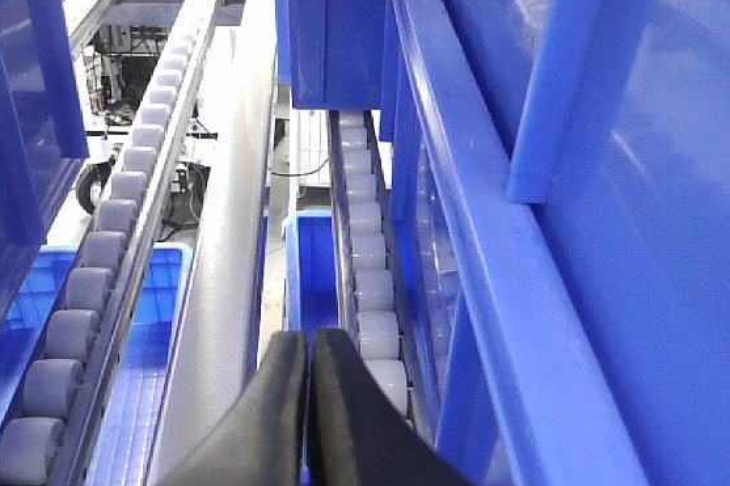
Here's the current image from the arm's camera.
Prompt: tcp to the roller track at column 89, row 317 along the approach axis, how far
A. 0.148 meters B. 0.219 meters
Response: B.

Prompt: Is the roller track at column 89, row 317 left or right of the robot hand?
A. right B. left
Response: B.

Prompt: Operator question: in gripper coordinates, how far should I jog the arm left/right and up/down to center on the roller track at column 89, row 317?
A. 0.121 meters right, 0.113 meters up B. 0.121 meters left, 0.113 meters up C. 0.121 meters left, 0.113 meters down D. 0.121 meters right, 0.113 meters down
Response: C.

